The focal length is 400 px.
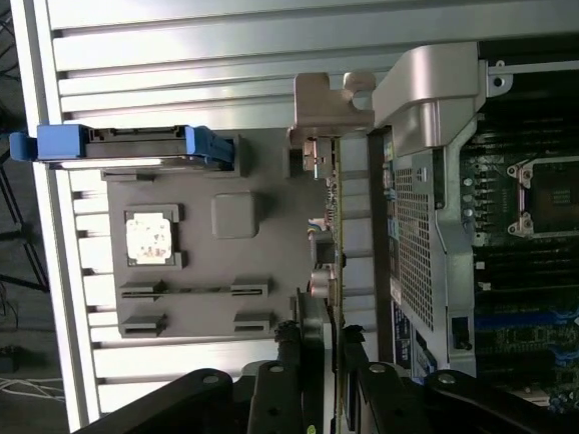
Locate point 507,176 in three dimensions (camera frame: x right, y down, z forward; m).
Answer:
(0.206, -0.038, 0.366)

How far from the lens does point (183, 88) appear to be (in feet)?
1.291

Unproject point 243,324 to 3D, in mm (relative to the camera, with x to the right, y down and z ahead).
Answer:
(-44, 104, 381)

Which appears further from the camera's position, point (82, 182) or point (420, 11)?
point (82, 182)

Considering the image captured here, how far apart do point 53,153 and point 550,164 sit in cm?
40.7

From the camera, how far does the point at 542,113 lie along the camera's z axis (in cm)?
36.0

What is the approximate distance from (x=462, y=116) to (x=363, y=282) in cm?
21.9

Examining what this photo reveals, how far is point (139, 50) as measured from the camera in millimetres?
391

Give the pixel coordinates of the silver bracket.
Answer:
(323, 104)

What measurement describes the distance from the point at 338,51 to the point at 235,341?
31.1 centimetres

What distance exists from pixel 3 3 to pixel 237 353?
1.454m

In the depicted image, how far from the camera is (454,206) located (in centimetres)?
24.0

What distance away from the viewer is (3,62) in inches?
50.16

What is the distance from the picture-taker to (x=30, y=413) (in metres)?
1.324

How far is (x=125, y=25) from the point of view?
39.0 centimetres

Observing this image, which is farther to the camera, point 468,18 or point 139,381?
point 139,381

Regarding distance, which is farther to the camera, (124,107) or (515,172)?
(124,107)

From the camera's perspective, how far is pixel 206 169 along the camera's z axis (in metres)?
0.330
